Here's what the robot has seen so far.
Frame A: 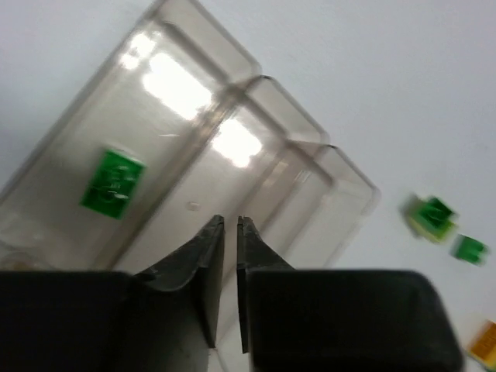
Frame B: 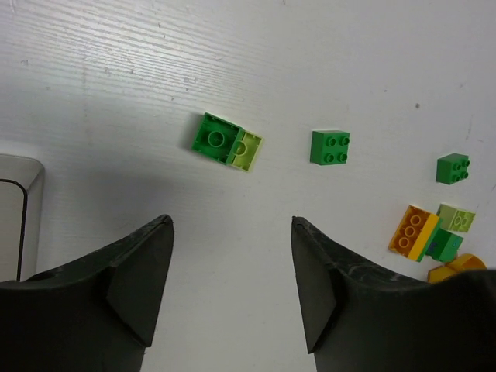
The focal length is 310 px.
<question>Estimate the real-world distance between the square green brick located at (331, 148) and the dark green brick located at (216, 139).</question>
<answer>~5 inches</answer>
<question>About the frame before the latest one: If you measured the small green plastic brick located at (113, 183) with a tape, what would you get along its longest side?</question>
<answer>I'd guess 2 inches.</answer>
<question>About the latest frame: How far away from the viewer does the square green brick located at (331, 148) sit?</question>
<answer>The square green brick located at (331, 148) sits about 12 inches away.</answer>
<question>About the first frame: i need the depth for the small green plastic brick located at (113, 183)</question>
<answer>Maybe 9 inches.</answer>
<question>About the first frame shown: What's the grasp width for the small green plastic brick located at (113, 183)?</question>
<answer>Just about 1 inch.</answer>
